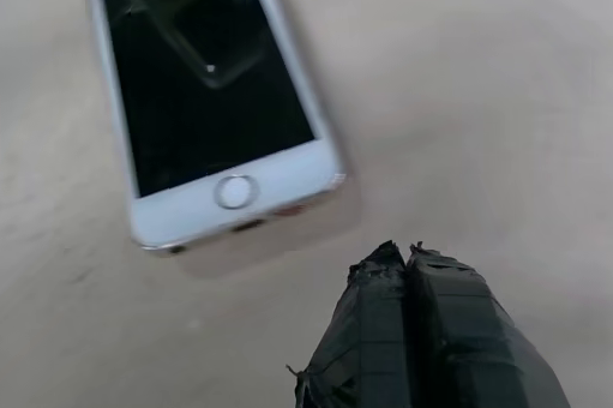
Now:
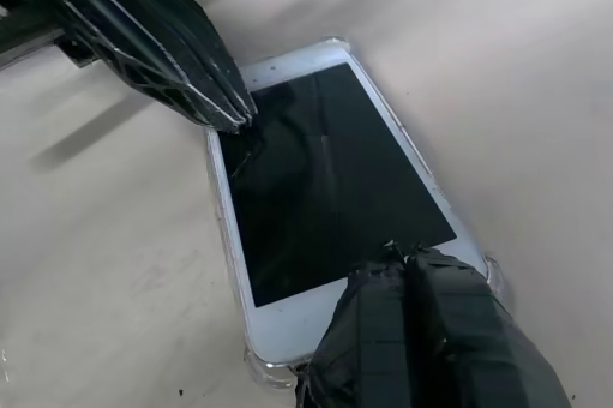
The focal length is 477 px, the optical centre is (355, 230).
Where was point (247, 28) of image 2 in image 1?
out of view
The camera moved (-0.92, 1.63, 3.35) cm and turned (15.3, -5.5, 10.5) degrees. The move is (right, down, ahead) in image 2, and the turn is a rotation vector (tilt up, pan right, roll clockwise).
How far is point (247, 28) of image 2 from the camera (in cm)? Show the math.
Same point in image 1: out of view, so can't triangulate
Depth ≈ 16.9 cm
